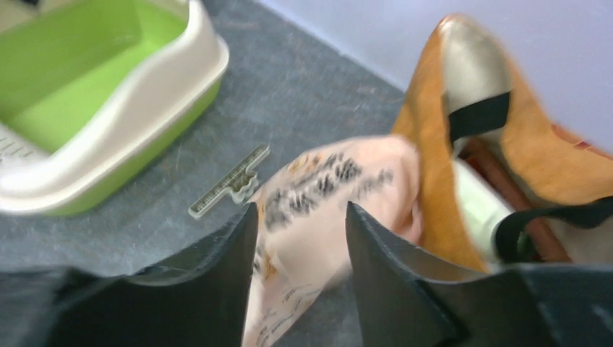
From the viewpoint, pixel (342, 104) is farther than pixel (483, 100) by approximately 26.4 centimeters.
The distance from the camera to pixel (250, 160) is 47.4 centimeters.
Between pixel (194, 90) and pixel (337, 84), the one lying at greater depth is pixel (337, 84).
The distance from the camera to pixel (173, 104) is 39.7 centimeters.
